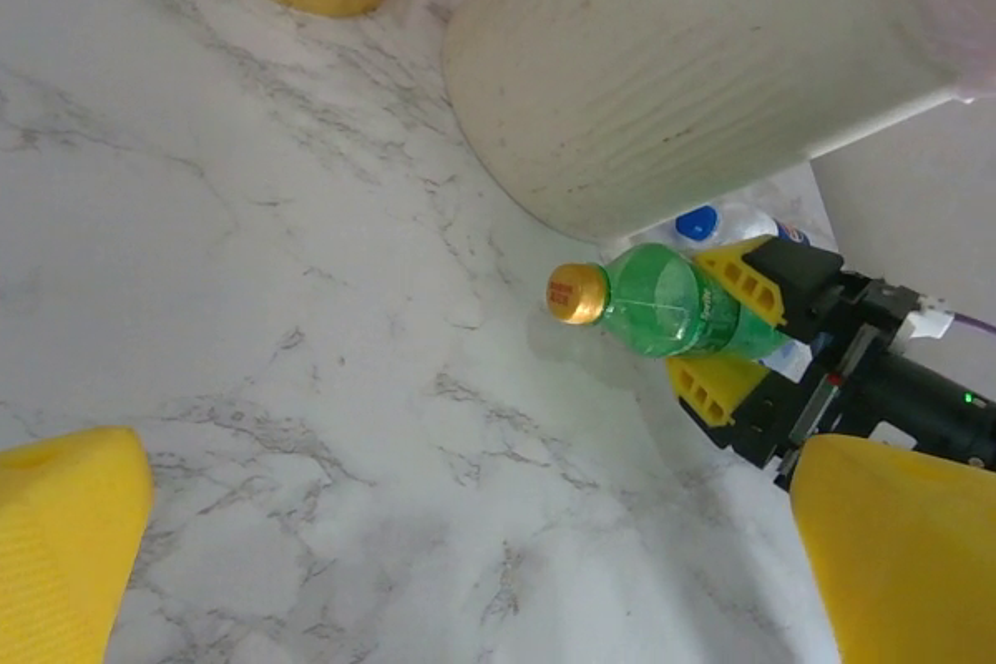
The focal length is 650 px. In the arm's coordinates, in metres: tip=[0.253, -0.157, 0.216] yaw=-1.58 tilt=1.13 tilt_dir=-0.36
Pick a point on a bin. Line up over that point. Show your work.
Bin: at (683, 50)
Going straight down, the gripper lands at: (144, 549)
Gap right in the picture ≈ 0.154 m
Gap up in the picture ≈ 0.220 m
Picture right, in the arm's axes = (cos(yaw), sin(yaw)) = (cos(-1.58), sin(-1.58)) = (-0.009, -1.000)
Picture up, in the arm's axes = (-sin(yaw), cos(yaw)) = (1.000, -0.009)
Move = gap right * picture right + gap up * picture up = 0.154 * (-0.009, -1.000) + 0.220 * (1.000, -0.009) = (0.219, -0.156) m
Goal = tip + move = (0.253, -0.157) + (0.219, -0.156) = (0.472, -0.313) m
Length of the move = sqrt(0.219^2 + (-0.156)^2) = 0.269 m
Already lined up (within 0.02 m)? 0.269 >= 0.02, so no
